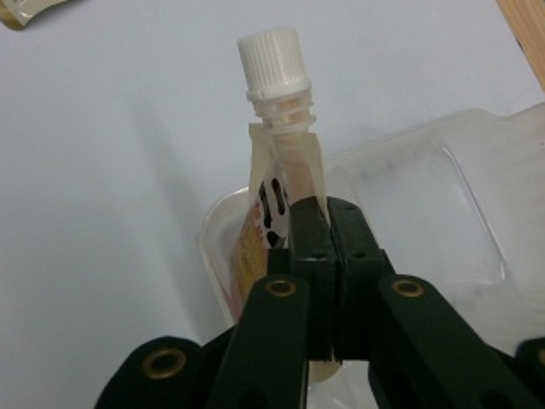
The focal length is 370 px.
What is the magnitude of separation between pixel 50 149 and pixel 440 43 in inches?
12.87

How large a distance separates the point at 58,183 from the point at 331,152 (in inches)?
7.52

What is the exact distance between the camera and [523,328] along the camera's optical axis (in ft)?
0.83

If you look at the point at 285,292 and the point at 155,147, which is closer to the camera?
the point at 285,292

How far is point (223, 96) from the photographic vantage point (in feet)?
0.92

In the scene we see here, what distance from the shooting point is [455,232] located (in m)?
0.29

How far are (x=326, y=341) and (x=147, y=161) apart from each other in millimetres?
213

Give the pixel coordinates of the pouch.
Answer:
(283, 166)

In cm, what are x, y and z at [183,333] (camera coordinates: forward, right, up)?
(24.1, -5.7, -8.3)

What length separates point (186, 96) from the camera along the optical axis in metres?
0.27

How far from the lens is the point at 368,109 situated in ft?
0.98

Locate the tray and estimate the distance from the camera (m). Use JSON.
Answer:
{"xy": [542, 222], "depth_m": 0.255}

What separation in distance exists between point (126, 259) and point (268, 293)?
0.653 ft

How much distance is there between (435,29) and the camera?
0.33m

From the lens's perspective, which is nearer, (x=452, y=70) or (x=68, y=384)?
(x=68, y=384)

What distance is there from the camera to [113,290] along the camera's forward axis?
23.9cm

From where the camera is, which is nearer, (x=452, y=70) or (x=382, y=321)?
(x=382, y=321)

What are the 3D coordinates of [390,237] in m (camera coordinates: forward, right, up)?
(0.280, 0.091, -0.025)

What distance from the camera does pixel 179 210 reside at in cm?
25.6
